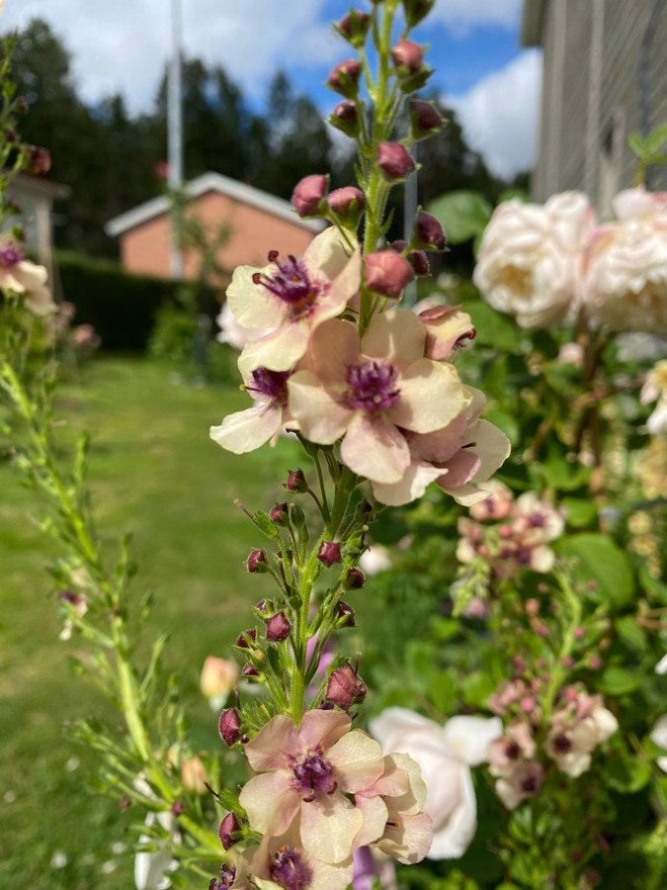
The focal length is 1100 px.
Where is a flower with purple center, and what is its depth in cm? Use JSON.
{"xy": [373, 393], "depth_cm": 23.9}
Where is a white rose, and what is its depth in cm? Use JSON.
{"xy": [442, 769], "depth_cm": 37.8}
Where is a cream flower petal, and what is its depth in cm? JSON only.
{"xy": [429, 397], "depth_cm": 23.9}
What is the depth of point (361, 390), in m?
0.239
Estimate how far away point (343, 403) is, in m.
0.239
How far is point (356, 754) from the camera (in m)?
0.237
